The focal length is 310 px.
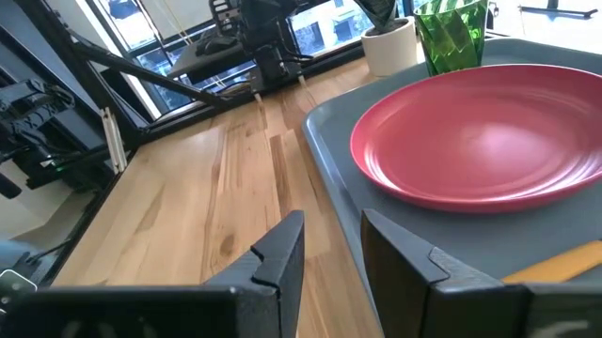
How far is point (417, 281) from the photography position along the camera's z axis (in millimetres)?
65

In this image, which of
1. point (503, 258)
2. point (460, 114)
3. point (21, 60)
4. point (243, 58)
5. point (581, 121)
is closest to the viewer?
point (503, 258)

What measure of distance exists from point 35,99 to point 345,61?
77.9 centimetres

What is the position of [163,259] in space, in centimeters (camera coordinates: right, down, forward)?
(-16.9, 10.7, 36.2)

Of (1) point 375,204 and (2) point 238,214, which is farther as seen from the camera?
(2) point 238,214

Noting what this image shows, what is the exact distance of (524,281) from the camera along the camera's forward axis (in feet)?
0.660

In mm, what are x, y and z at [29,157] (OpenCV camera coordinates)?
(-639, -29, 703)

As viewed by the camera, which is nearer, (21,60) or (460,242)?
(460,242)

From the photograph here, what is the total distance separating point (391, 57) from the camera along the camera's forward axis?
550 mm

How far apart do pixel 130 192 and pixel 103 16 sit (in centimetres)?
303.3

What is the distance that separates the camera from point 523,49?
44.2 cm

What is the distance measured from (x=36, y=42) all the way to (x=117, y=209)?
2.761m

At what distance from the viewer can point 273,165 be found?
448 millimetres

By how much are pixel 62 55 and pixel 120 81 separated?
8.672ft

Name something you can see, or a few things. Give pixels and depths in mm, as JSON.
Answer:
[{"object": "plate", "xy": [484, 131], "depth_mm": 332}]

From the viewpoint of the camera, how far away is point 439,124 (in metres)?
0.369

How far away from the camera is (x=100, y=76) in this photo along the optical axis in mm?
635

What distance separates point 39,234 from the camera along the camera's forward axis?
242.9 cm
